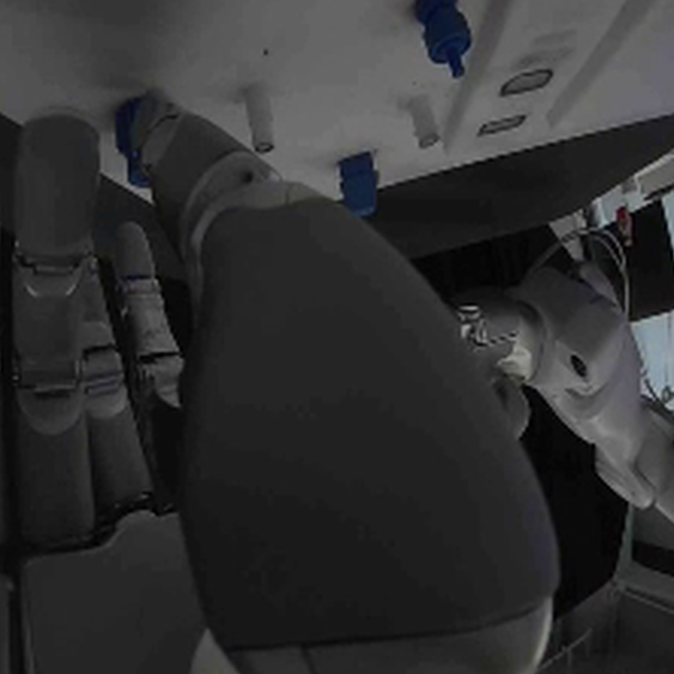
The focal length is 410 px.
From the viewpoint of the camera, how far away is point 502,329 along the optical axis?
13.42 inches

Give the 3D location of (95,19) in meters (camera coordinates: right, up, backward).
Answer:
(-0.058, 0.065, -0.077)

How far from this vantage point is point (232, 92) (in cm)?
12.9

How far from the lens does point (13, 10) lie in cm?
6.2

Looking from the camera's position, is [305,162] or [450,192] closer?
[305,162]

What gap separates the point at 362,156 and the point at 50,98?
0.511 feet

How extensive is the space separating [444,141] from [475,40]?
0.261ft

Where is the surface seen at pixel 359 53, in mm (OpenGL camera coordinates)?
(11, 77, -127)

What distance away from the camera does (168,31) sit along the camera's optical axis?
0.091 meters

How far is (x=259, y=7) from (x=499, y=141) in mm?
174

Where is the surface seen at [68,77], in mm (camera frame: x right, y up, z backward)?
(-77, 61, -91)

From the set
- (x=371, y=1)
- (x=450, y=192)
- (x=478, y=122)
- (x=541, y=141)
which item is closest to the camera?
(x=371, y=1)

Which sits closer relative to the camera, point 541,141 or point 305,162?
point 305,162

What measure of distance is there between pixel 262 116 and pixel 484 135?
0.421 ft

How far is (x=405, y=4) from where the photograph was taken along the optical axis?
10.8 cm

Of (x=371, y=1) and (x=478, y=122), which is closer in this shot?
(x=371, y=1)

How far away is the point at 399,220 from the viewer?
15.76 inches

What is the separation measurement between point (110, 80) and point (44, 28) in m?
0.029

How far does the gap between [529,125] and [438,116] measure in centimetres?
5.6

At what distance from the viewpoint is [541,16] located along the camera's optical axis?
11.2cm

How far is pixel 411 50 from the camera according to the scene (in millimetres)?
131

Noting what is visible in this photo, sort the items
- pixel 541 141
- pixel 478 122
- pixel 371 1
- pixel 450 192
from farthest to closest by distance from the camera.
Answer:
pixel 450 192
pixel 541 141
pixel 478 122
pixel 371 1

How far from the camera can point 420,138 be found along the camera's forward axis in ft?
0.551
